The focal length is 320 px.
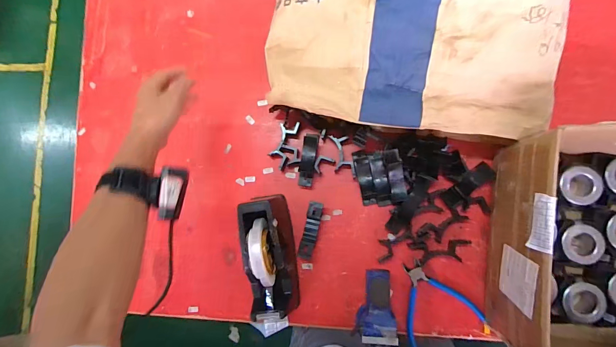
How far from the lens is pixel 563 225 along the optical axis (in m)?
0.50

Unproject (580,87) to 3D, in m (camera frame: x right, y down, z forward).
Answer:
(0.483, -0.153, 0.564)

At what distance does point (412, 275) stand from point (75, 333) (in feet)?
1.57

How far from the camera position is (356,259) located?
0.58 m

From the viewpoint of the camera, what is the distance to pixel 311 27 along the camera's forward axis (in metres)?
0.52

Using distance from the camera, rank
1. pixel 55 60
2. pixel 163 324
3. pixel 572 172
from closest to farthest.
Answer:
pixel 572 172 → pixel 163 324 → pixel 55 60

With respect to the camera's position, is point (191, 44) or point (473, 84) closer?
point (473, 84)

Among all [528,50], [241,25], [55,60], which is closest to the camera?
[528,50]

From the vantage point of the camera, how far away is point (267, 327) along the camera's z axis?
58.0 centimetres

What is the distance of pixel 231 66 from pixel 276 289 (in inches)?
17.41

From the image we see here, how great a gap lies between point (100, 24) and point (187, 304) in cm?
63.0

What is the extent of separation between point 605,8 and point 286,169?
2.123ft

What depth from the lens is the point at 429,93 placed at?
489mm

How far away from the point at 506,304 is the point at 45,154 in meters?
1.92

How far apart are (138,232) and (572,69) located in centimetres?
75.4

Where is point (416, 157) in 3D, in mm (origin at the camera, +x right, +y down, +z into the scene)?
(185, -27, 543)

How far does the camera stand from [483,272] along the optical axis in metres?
0.55

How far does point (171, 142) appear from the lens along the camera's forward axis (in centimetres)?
64.6

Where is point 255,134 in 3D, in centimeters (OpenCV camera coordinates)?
(-10.6, -7.8, 63.8)

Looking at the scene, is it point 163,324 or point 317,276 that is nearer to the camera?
point 317,276

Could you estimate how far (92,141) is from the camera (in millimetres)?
683

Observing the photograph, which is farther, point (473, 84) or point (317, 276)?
point (317, 276)

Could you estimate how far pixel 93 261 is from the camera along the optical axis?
33.1 cm
